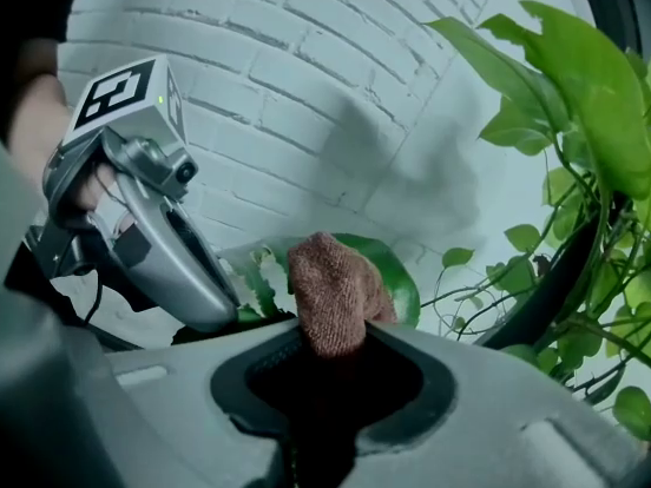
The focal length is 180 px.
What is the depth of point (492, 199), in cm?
43.2
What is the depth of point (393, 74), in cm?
24.1
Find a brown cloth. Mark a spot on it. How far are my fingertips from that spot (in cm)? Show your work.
Where the fingertips would meet: at (327, 313), depth ≈ 10.7 cm
Brown cloth: at (333, 282), depth ≈ 9.0 cm
Ahead = object depth − fingertip depth = 9.0 − 10.7 = -1.7 cm
Right of the fingertips ≈ 0.4 cm
Down from the fingertips ≈ -2.6 cm
Distance = √(ahead² + right² + down²) = √((-1.7)² + 0.4² + (-2.6)²) = 3.1 cm
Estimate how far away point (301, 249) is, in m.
0.104
